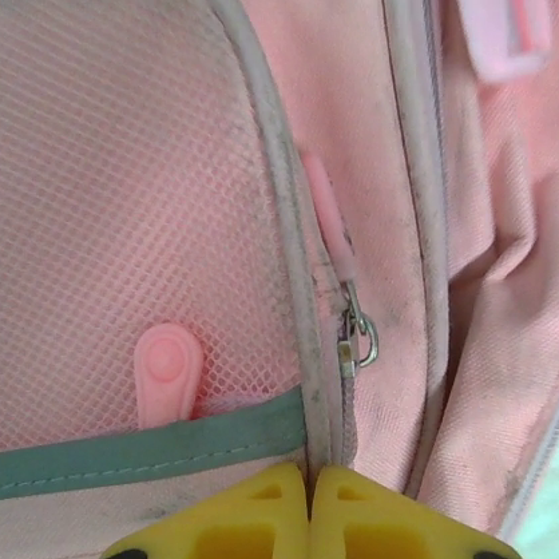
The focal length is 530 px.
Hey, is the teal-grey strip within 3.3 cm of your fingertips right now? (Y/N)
Y
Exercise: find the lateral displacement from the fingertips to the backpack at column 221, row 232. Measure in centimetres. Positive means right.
-1.6
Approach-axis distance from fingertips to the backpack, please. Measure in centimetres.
2.3
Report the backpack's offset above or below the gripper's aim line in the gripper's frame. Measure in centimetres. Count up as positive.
4.1
